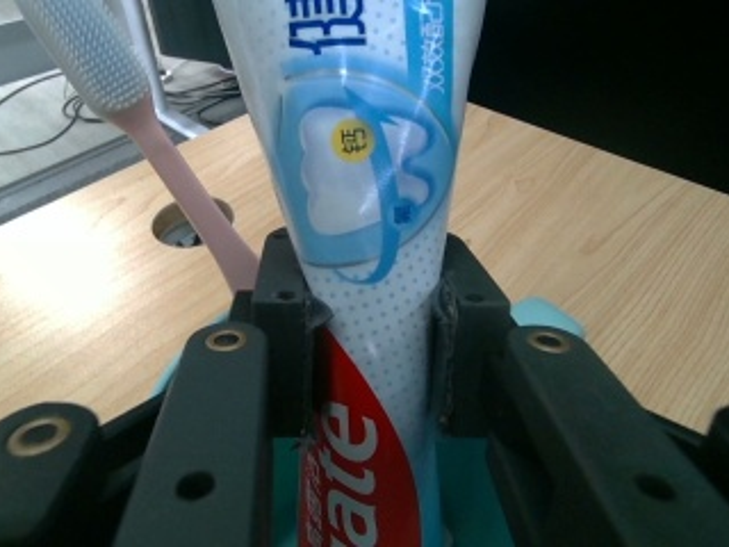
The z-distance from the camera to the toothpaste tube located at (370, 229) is 0.079 metres.
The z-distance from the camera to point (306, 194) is 0.077 metres.
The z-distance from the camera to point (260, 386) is 0.065 metres.
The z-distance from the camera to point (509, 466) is 0.072 metres.
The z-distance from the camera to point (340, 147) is 0.074 metres.
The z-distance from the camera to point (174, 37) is 1.625 metres.
